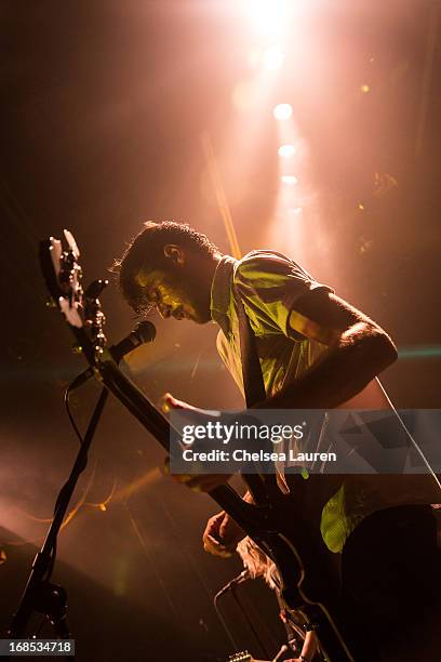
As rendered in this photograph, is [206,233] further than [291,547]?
Yes

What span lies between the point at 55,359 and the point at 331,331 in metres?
3.91

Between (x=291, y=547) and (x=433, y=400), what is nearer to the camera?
(x=291, y=547)

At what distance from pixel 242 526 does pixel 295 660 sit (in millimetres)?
2001

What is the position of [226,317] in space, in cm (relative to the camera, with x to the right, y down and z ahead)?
(2, -4, 158)

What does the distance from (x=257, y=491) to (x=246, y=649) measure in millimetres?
4065

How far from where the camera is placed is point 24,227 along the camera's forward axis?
405cm

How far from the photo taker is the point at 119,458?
186 inches

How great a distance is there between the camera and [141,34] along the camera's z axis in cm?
320

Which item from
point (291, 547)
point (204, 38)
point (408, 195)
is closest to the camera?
point (291, 547)

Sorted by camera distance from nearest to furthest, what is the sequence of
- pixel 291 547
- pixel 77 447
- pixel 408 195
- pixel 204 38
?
pixel 291 547
pixel 204 38
pixel 408 195
pixel 77 447

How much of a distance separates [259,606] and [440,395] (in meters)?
2.57

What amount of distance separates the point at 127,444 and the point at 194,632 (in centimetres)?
188

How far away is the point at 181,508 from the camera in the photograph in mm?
4770

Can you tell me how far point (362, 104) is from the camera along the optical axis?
3.59 meters

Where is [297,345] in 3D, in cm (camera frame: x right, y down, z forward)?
(23, 4, 141)

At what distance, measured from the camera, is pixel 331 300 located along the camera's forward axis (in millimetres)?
1124

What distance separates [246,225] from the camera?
427cm

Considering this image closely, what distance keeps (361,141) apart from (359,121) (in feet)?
0.49

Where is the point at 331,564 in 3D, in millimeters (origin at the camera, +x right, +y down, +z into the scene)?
(263, 553, 1145)

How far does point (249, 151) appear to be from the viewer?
13.0ft

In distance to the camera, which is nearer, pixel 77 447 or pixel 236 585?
pixel 236 585

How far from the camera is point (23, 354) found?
4418mm
